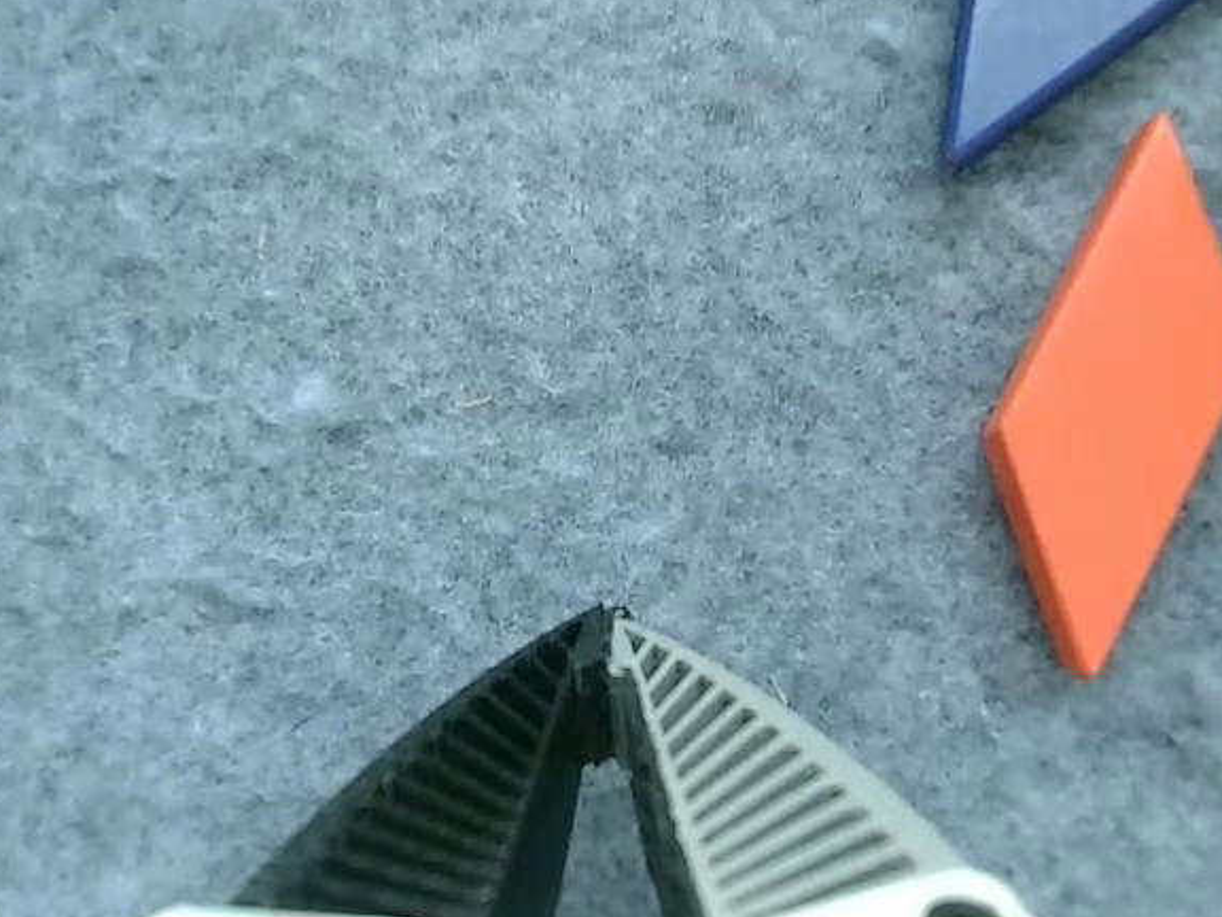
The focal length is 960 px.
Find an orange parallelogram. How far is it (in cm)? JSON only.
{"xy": [1121, 391], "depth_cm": 12.4}
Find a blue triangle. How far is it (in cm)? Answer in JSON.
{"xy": [1046, 43], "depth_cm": 12.8}
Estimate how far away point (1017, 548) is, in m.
0.13
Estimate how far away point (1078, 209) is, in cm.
13.5
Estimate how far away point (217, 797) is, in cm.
13.5
